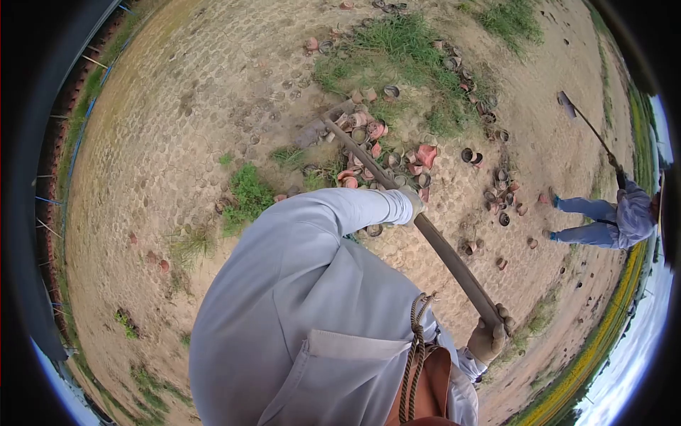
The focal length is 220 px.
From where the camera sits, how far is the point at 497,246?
148.5 centimetres

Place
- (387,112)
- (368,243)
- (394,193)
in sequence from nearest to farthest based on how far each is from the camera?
1. (394,193)
2. (387,112)
3. (368,243)

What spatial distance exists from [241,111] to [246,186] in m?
0.542

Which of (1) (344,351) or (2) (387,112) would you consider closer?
(1) (344,351)

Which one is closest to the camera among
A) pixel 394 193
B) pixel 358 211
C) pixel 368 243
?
pixel 358 211

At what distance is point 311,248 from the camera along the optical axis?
0.200 metres

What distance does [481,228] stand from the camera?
1.428m

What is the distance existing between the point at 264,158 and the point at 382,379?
1.283 metres

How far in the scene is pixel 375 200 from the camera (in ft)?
1.328

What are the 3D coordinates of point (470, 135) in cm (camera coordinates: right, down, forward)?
(87.7, -58.0, 125.8)

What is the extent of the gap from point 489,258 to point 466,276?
148.2 centimetres

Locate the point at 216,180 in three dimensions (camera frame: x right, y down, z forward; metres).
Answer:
(-0.839, -0.249, 1.242)

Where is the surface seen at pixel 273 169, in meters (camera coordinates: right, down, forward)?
(-0.422, -0.294, 1.230)

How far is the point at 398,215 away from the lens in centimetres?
44.9

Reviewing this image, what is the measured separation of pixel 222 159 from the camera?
1.145 metres

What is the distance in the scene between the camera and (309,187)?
3.757ft

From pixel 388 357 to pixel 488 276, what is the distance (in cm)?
186.2

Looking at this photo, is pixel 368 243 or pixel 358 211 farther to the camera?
pixel 368 243

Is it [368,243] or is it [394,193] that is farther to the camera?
[368,243]

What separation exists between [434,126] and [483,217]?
773 mm

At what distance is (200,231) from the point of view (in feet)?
4.076

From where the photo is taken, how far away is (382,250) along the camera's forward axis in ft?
4.557

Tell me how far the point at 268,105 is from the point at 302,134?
0.348m
